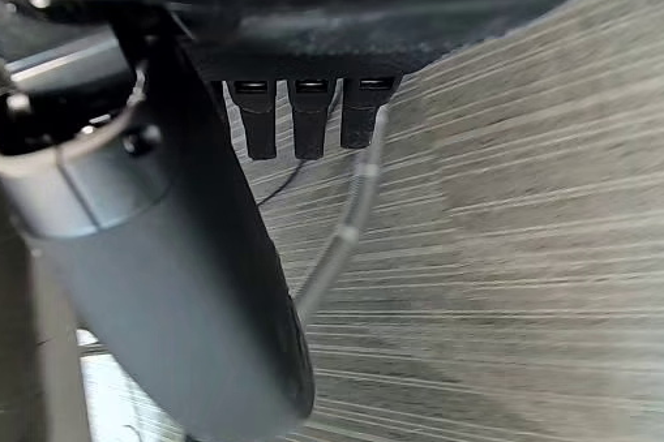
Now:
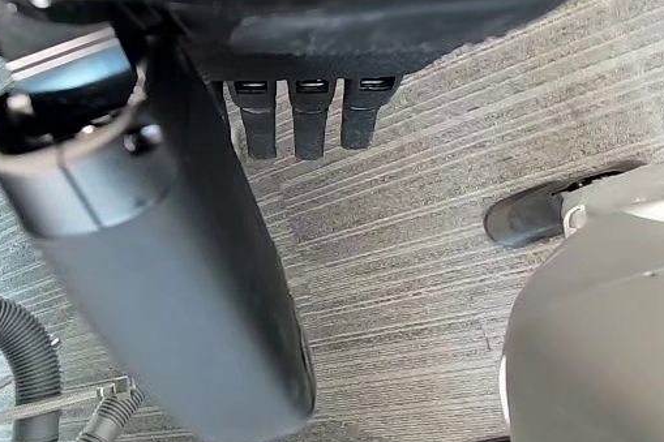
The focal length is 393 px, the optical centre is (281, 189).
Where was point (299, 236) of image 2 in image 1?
[452, 200]
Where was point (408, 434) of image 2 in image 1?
[563, 425]
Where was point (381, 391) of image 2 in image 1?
[535, 376]
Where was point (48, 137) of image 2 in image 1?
on the gripper
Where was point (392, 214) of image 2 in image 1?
[578, 185]
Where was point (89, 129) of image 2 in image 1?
on the gripper
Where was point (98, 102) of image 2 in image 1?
on the gripper
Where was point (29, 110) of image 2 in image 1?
on the gripper
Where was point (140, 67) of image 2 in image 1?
on the gripper
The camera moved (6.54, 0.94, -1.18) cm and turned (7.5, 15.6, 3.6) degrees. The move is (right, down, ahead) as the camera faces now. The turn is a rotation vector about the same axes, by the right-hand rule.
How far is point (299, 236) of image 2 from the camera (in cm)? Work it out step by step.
In image 1: (452, 200)
Lens distortion: small
Corrected for the turn = (452, 200) rotated by (-7.5, -15.6, -3.6) degrees = (339, 243)
Disparity in x = 339 - 299 = 40 px
Pixels from centre = 339 - 281 = 58 px
Depth = (focal length · move right - pixels from centre · move ahead) / disparity = (393 · 6.54 - 58 · (-1.18)) / 40 = (2570.22 - (-68.44)) / 40 = 2638.66 / 40 = 66.0 cm
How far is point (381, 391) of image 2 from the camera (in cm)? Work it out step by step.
In image 1: (535, 376)
Lens distortion: small
Corrected for the turn = (535, 376) rotated by (-7.5, -15.6, -3.6) degrees = (426, 401)
Disparity in x = 426 - 381 = 45 px
Pixels from centre = 426 - 281 = 145 px
Depth = (focal length · move right - pixels from centre · move ahead) / disparity = (393 · 6.54 - 145 · (-1.18)) / 45 = (2570.22 - (-171.1)) / 45 = 2741.32 / 45 = 60.9 cm
